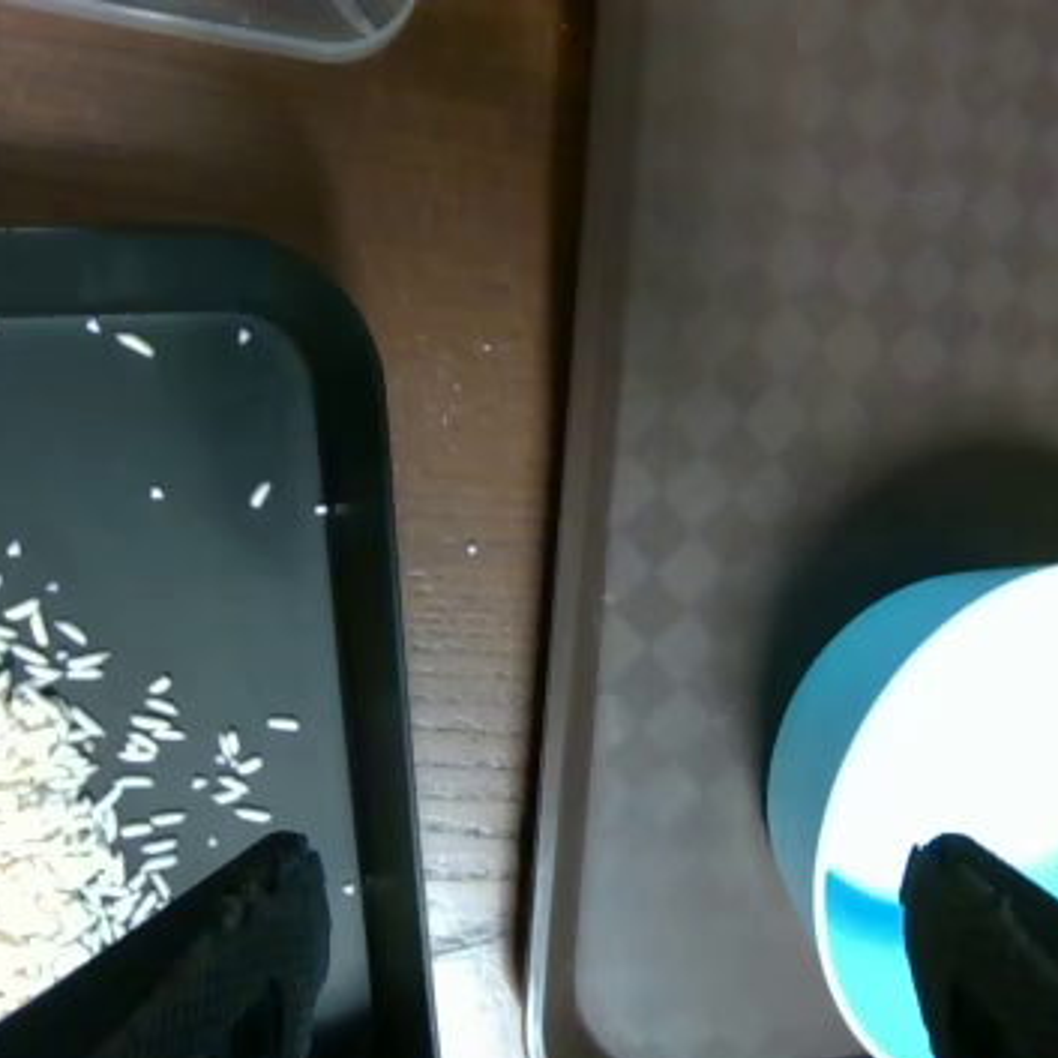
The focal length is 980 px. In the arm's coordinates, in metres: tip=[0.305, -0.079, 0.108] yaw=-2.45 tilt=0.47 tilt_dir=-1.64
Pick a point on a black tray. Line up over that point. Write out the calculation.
Black tray: pixel (16, 424)
Going straight down, the gripper lands at: (427, 635)
Error right in the picture ≈ -0.074 m
Error up in the picture ≈ 0.043 m
Picture right, in the arm's axes = (cos(yaw), sin(yaw)) = (cos(-2.45), sin(-2.45)) = (-0.770, -0.638)
Picture up, in the arm's axes = (-sin(yaw), cos(yaw)) = (0.638, -0.770)
Move = error right × picture right + error up × picture up = -0.074 × (-0.770, -0.638) + 0.043 × (0.638, -0.770) = (0.084, 0.014) m
Target = tip + move = (0.305, -0.079) + (0.084, 0.014) = (0.389, -0.065) m
Length of the move = √(0.084² + 0.014²) = 0.085 m
Lined up already (within 0.02 m)? 0.085 ≥ 0.02, so no
